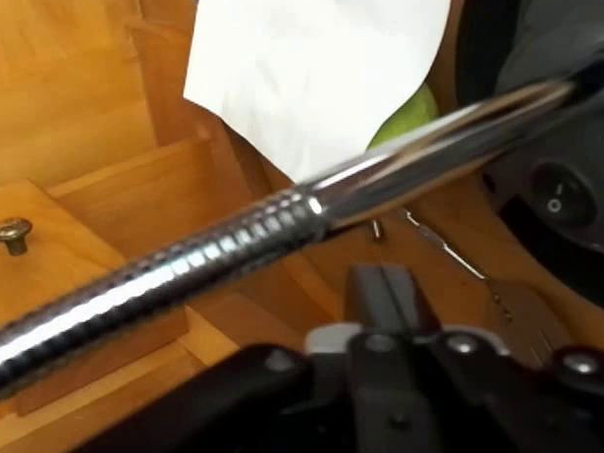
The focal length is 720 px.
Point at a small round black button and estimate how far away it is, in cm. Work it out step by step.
Pixel: (560, 190)
Opposite edges: (534, 203), (587, 188)
Size in the image = sqrt((587 - 534)^2 + (203 - 188)^2) = 55 px
True size ≈ 1.7 cm
Distance = focal length * true size / size in the image = 720 * 1.7 / 55 = 22.3 cm
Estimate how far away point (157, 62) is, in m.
0.583
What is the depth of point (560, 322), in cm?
34.5
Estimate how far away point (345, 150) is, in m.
0.324
